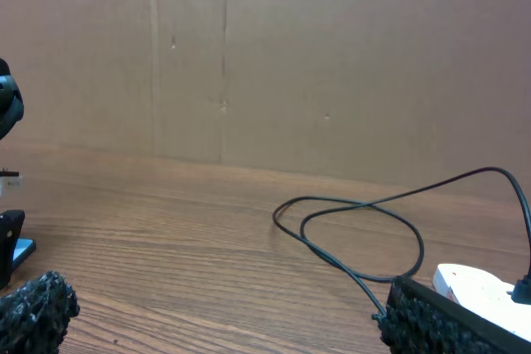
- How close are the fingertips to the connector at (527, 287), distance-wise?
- 0.319 m
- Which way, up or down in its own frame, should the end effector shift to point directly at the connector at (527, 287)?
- down
